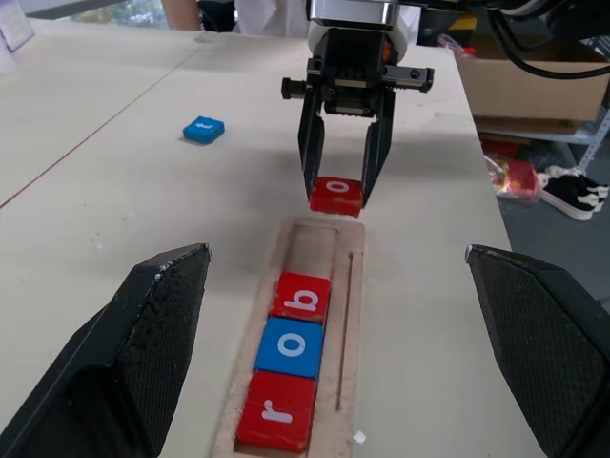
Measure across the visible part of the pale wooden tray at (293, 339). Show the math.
True span ≈ 6.0 cm
Endpoints: (244, 336), (357, 344)
Span in pixels = sqrt((357 - 244)^2 + (344 - 336)^2) = 113 px
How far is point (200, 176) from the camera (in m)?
0.31
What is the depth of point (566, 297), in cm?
6.9
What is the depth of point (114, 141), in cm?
34.7
